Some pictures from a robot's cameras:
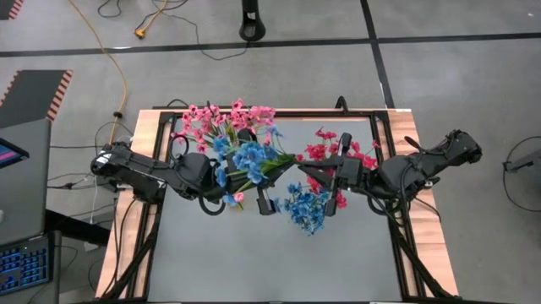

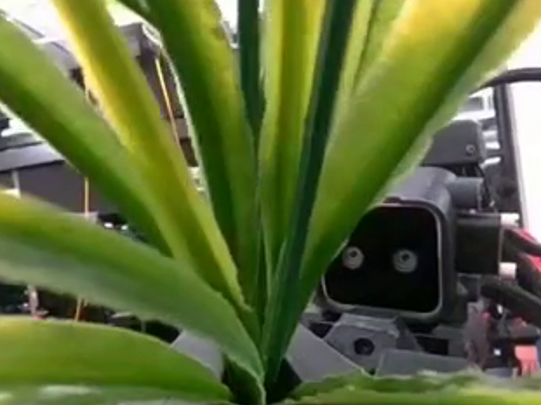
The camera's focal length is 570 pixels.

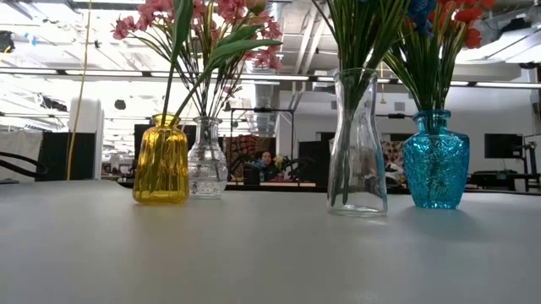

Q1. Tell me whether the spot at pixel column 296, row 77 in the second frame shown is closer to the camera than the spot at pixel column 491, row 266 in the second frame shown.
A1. yes

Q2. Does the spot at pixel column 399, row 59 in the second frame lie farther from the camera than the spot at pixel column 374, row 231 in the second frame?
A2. no

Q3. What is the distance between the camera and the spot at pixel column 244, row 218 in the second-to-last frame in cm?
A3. Somewhere near 9.1 cm.

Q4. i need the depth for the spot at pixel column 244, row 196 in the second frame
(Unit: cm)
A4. Roughly 9.1 cm from the viewpoint.

